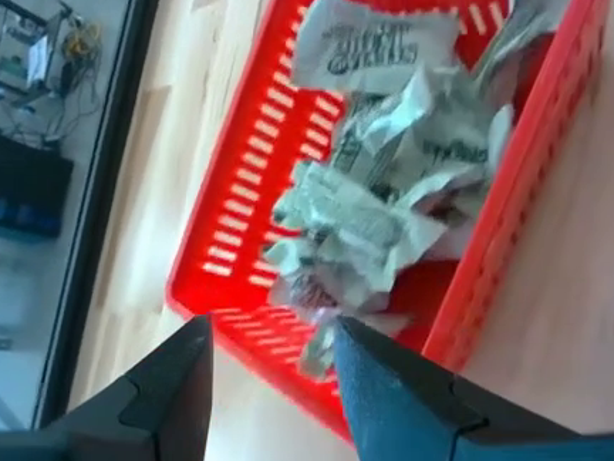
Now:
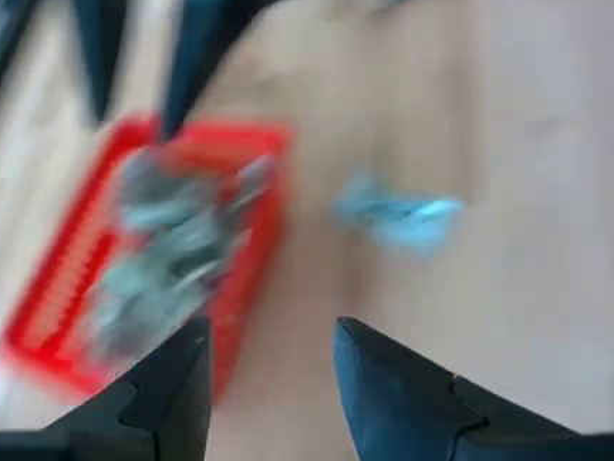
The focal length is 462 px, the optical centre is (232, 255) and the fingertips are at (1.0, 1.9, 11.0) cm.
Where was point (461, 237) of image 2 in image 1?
out of view
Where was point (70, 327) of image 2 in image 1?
[258, 256]
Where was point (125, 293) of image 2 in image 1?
[309, 228]
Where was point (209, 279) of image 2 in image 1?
[434, 201]
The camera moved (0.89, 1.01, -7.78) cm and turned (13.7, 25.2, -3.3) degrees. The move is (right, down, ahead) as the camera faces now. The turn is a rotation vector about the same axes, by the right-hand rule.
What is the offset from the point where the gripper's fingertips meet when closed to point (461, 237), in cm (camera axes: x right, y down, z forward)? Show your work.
In image 1: out of view, so can't triangulate
Estimated depth ≈ 22.5 cm
Right of the camera = (x − centre x) × depth ÷ focal length = (461 − 232) × 22.5 ÷ 462 = 11.2 cm
Down from the camera = (y − centre y) × depth ÷ focal length = (237 − 255) × 22.5 ÷ 462 = -0.9 cm
Offset = (right, down, depth) − fingertips = (11.2, -0.9, 22.5) − (1.0, 1.9, 11.0) = (10.2, -2.8, 11.5) cm
Between the fingers? no
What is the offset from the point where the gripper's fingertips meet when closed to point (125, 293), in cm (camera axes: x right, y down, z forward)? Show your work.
In image 1: (309, 228)
Lens distortion: small
Corrected for the turn = (309, 228) rotated by (-13.7, -25.2, 3.3) degrees = (99, 341)
Shift in y = 341 − 293 = 48 px
Pixels from centre = 341 − 255 = 86 px
Depth = (focal length × move down − pixels from centre × move ahead) ÷ shift = (462 × 1.01 − 86 × (-7.78)) ÷ 48 = (466.62 − (-669.08)) ÷ 48 = 1135.7 ÷ 48 = 23.7 cm
Right of the camera = (x − centre x) × depth ÷ focal length = (125 − 232) × 23.7 ÷ 462 = -5.5 cm
Down from the camera = (y − centre y) × depth ÷ focal length = (293 − 255) × 23.7 ÷ 462 = 1.9 cm
Offset = (right, down, depth) − fingertips = (-5.5, 1.9, 23.7) − (1.0, 1.9, 11.0) = (-6.5, 0.0, 12.7) cm
Between the fingers? no
